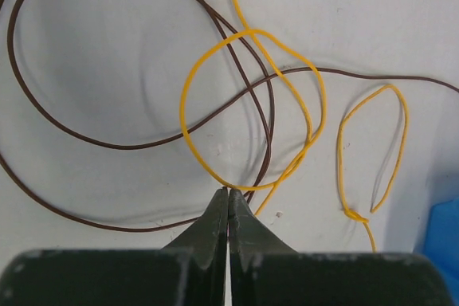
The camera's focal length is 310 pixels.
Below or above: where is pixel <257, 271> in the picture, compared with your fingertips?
Pixel <257, 271> appears below the fingertips in the picture.

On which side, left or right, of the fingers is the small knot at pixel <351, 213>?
The small knot at pixel <351, 213>? right.

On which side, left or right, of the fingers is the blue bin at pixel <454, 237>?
The blue bin at pixel <454, 237>? right.

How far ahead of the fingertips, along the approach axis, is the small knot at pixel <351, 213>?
Looks like 2.4cm.

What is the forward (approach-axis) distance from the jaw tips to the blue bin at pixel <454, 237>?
1.7cm more.

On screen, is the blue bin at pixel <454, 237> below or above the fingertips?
In the picture, the blue bin at pixel <454, 237> is below the fingertips.

